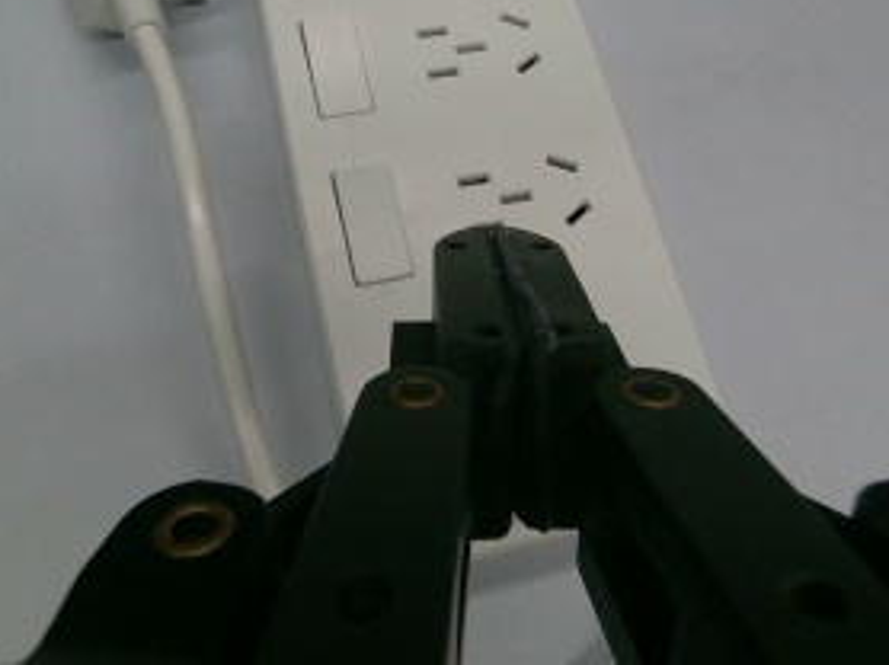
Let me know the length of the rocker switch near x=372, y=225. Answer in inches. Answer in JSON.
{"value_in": 1.1}
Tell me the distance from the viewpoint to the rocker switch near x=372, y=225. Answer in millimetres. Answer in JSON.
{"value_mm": 162}
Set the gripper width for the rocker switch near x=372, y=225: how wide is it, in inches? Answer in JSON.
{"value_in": 0.5}
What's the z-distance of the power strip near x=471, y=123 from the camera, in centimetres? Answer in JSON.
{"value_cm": 17.4}
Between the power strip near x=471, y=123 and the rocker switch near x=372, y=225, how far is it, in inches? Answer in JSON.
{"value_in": 1.5}
